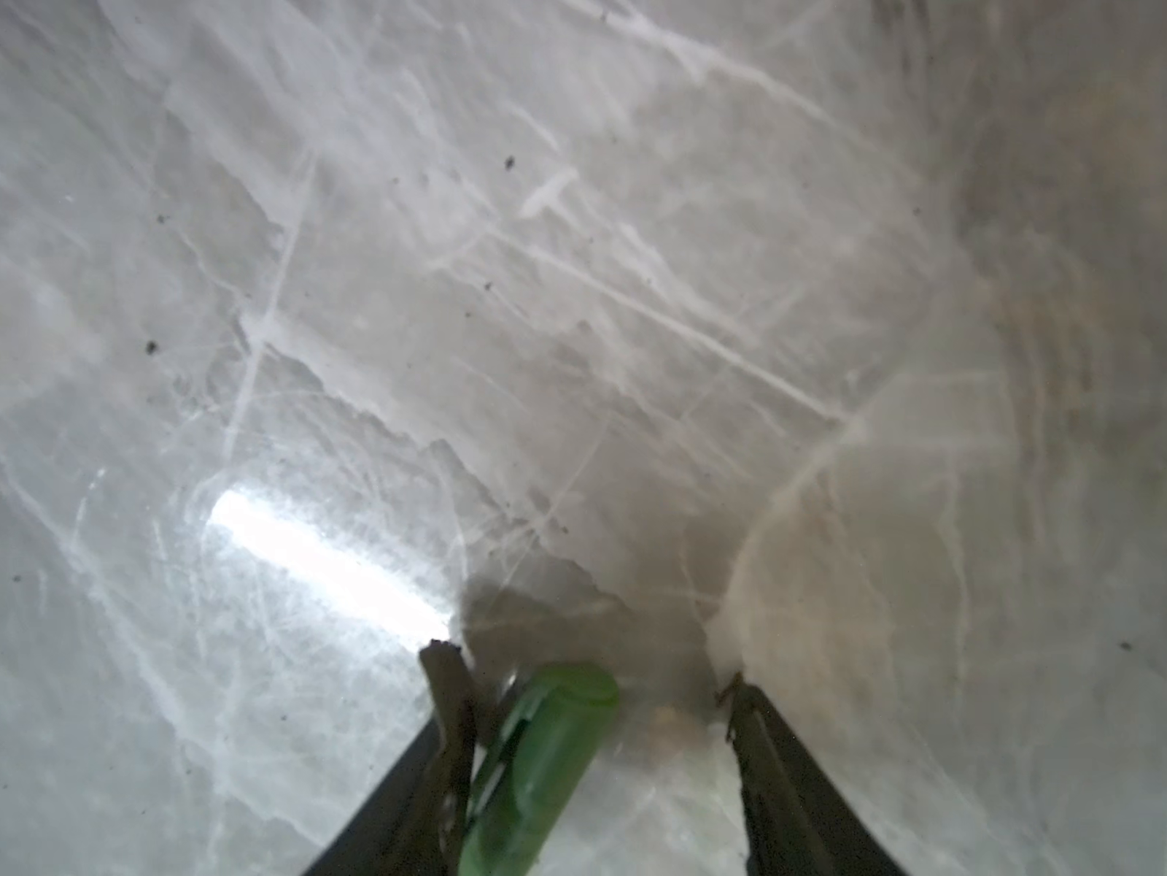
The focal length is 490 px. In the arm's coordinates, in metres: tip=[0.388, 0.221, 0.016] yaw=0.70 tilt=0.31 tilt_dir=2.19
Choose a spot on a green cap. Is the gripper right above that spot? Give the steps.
Green cap: at (537, 766)
Spot straight below the gripper: (595, 717)
Offset right in the picture ~ -0.010 m
Offset up in the picture ~ -0.003 m
Picture right, in the arm's axes = (cos(yaw), sin(yaw)) = (cos(0.70), sin(0.70)) = (0.765, 0.644)
Picture up, in the arm's axes = (-sin(yaw), cos(yaw)) = (-0.644, 0.765)
Move = offset right * picture right + offset up * picture up = -0.010 * (0.765, 0.644) + (-0.003) * (-0.644, 0.765) = (-0.006, -0.009) m
Goal = tip + move = (0.388, 0.221) + (-0.006, -0.009) = (0.382, 0.212) m
Length of the move = sqrt((-0.006)**2 + (-0.009)**2) = 0.011 m
Lined up (within 0.02 m)? 0.011 < 0.02, so yes
